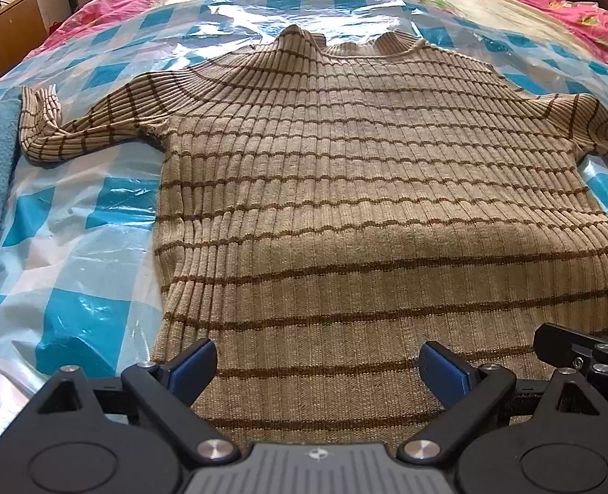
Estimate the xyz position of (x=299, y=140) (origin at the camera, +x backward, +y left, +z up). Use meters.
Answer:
(-0.271, 0.004, 0.084)

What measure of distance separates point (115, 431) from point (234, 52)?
0.40 metres

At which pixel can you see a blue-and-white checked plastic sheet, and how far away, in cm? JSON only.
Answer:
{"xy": [79, 237], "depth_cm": 21.9}

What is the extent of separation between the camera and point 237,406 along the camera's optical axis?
161 mm

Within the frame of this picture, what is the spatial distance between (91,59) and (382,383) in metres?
0.56

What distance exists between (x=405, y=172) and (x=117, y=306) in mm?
216

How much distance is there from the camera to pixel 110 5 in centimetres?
67.7

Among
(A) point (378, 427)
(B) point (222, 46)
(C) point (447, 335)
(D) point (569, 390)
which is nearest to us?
(D) point (569, 390)

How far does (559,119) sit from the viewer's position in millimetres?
290

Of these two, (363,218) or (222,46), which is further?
(222,46)

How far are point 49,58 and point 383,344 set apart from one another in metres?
0.75

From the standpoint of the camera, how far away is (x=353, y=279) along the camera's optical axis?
19.0 centimetres

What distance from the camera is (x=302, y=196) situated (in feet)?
0.77

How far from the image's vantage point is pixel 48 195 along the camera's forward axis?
0.25 metres

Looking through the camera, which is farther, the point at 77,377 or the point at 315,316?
the point at 315,316

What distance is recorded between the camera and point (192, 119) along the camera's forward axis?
0.923 feet

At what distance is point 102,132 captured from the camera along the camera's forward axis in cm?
27.3

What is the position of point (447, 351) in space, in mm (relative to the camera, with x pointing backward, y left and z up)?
(-121, -54, -39)
